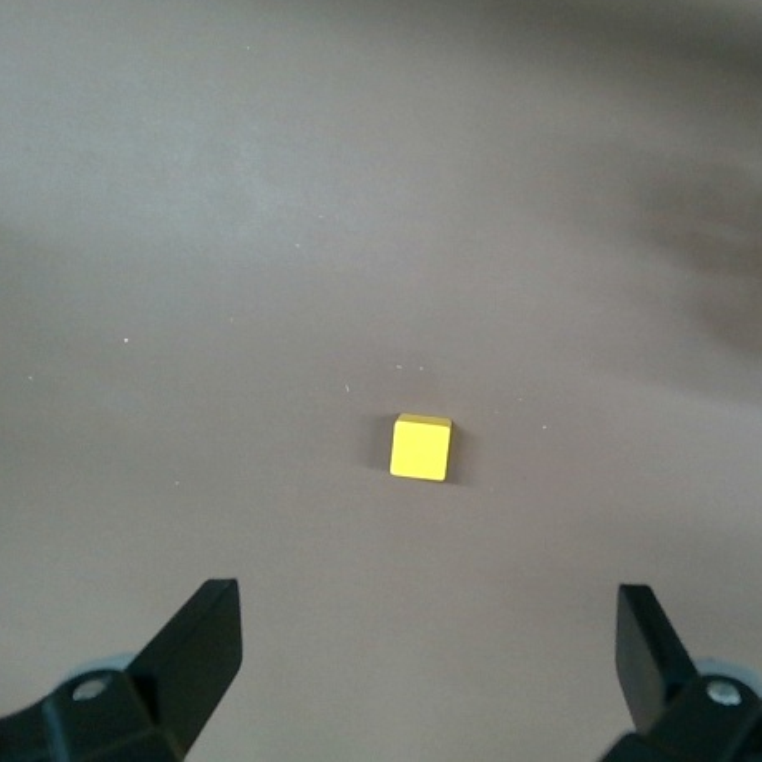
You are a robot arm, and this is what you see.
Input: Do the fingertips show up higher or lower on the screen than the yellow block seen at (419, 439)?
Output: The fingertips are lower in the shot.
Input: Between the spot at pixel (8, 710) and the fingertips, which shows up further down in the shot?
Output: The spot at pixel (8, 710) is further down in the shot.
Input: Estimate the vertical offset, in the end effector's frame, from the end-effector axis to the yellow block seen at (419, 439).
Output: Shift 5.3 centimeters down.
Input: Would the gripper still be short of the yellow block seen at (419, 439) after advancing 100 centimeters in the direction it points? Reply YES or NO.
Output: NO
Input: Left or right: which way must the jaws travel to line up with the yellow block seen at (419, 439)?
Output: I'm going with left.
